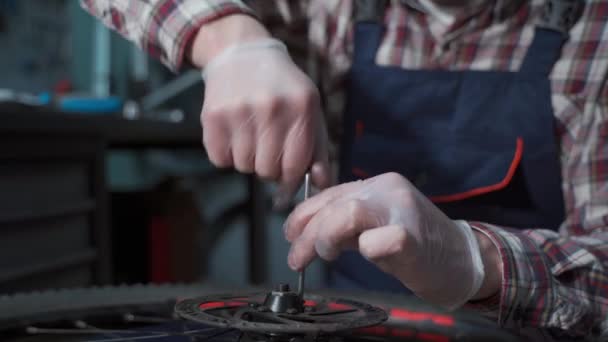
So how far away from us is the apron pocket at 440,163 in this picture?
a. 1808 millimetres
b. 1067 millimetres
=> b.
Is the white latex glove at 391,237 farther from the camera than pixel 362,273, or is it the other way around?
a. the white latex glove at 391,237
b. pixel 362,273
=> b.
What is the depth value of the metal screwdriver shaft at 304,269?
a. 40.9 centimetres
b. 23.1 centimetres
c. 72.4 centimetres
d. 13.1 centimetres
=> c.
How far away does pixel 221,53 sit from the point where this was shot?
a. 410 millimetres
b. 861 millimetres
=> b.
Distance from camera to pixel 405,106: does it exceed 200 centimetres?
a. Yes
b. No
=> b.
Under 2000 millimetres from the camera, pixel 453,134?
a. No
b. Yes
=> b.
